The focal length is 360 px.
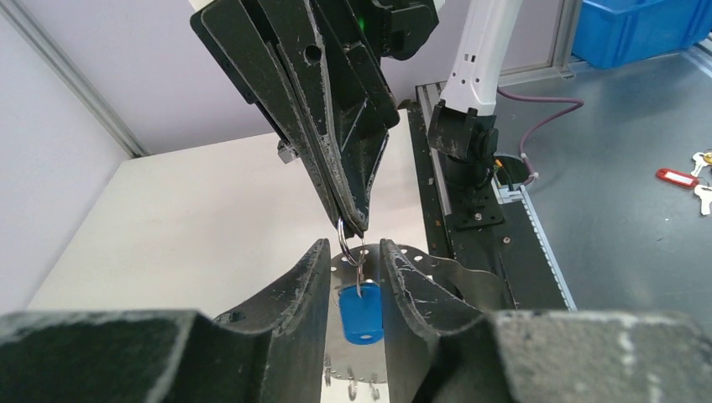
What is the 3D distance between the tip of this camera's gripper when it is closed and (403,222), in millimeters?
434

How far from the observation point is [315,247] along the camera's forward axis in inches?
5.22

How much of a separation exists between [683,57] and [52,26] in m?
1.235

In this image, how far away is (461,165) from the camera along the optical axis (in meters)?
0.542

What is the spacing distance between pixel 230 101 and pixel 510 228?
2.183ft

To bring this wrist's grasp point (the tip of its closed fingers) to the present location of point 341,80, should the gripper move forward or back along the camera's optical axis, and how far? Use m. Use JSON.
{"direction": "forward", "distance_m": 0.042}

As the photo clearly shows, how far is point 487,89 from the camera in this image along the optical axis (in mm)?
462

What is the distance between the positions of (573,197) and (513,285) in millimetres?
179

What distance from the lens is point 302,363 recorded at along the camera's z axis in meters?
0.074

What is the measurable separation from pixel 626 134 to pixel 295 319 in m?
0.707

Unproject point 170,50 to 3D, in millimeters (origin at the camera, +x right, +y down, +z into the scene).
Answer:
(-391, -317, 748)

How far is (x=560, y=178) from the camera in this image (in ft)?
1.848

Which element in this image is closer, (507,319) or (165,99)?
(507,319)

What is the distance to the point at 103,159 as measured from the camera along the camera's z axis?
838 mm

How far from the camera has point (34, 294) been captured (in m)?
0.647

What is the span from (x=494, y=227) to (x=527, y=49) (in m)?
0.442

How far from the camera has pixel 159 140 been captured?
0.916 metres

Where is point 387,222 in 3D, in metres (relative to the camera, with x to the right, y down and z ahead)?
(0.048, 0.032, 0.583)

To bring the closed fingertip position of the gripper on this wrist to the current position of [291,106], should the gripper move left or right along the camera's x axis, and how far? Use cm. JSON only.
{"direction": "left", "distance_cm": 2.9}

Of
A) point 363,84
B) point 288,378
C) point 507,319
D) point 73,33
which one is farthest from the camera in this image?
point 73,33

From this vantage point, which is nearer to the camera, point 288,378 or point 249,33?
point 288,378

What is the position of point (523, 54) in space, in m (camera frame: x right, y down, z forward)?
(0.347, -0.310, 0.751)

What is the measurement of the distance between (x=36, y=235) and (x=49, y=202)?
7.0cm

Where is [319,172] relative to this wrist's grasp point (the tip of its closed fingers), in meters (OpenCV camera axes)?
(-0.015, -0.031, 0.007)

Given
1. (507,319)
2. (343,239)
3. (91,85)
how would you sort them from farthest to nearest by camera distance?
(91,85) > (343,239) > (507,319)

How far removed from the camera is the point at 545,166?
1.921 feet

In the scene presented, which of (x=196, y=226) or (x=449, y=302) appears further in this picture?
(x=196, y=226)
